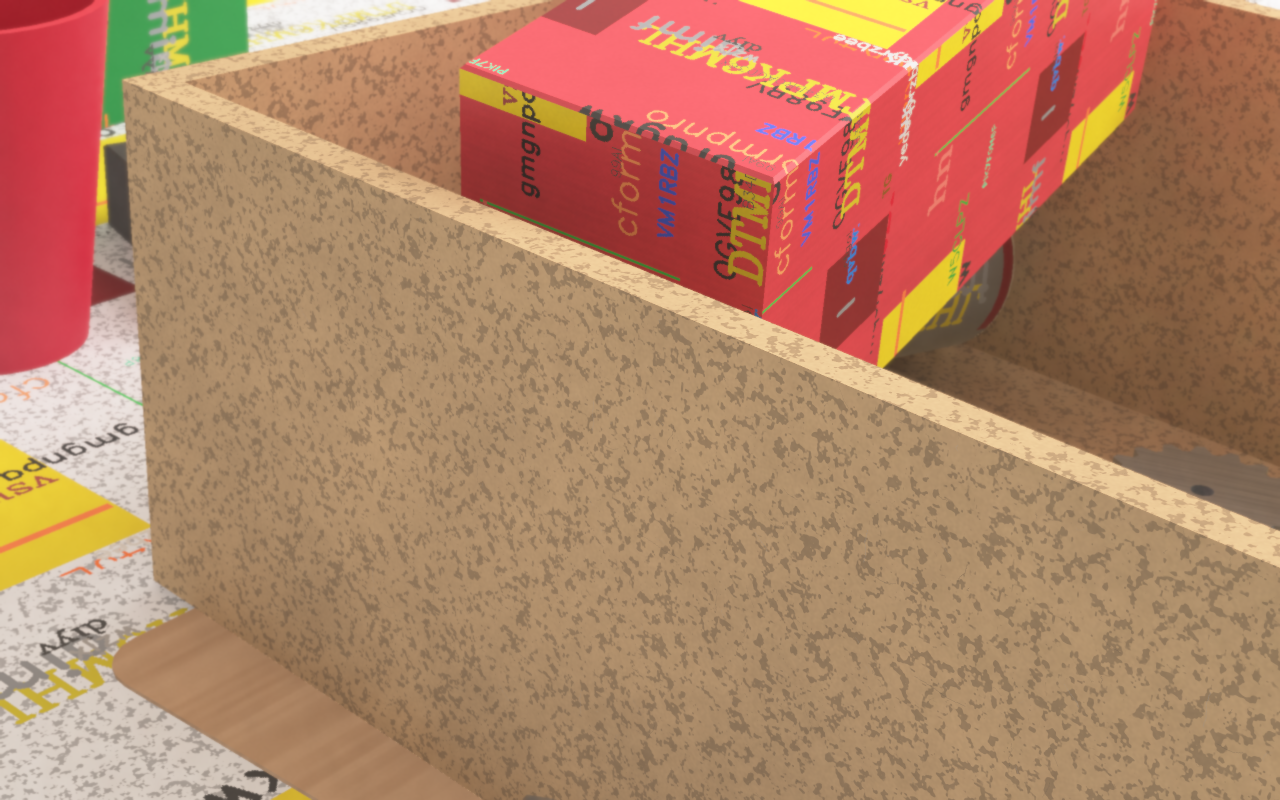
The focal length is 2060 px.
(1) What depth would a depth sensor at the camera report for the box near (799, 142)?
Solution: 36.3 centimetres
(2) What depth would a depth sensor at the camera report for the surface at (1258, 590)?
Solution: 27.0 centimetres
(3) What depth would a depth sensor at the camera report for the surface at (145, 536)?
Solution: 49.6 centimetres
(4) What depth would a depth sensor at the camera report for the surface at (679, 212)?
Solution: 36.8 centimetres
